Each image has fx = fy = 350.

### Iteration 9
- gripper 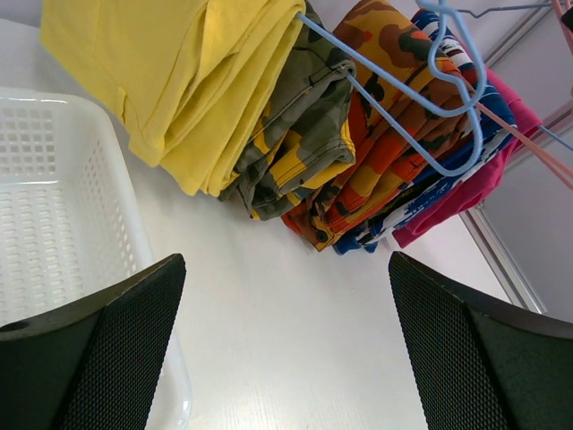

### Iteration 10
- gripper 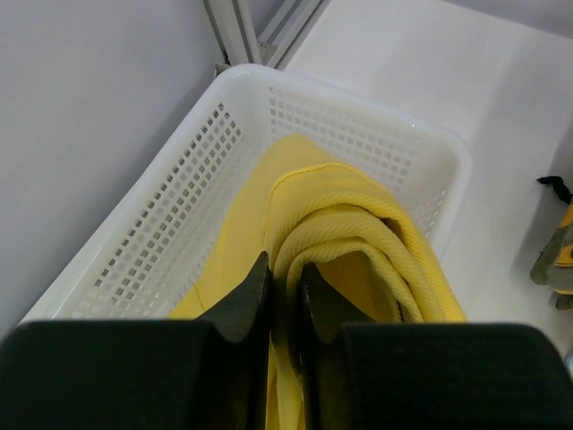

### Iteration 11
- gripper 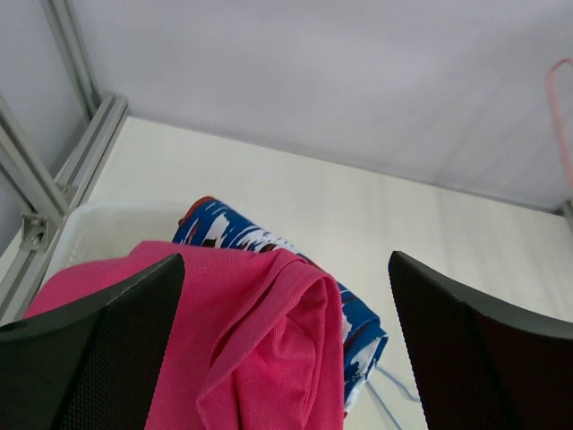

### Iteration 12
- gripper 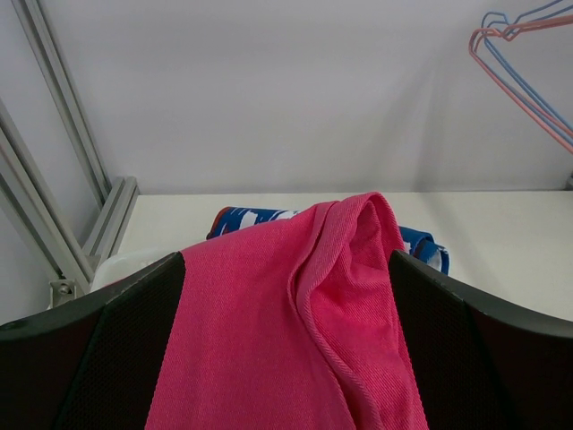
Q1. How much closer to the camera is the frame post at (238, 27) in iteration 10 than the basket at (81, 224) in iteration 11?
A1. 10.8cm

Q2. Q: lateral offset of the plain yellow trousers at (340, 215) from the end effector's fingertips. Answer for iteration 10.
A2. right by 2.0cm

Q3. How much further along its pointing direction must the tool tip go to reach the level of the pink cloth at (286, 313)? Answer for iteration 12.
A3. 2.7cm

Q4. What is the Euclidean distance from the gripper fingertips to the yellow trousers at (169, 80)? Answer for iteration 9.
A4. 22.4cm

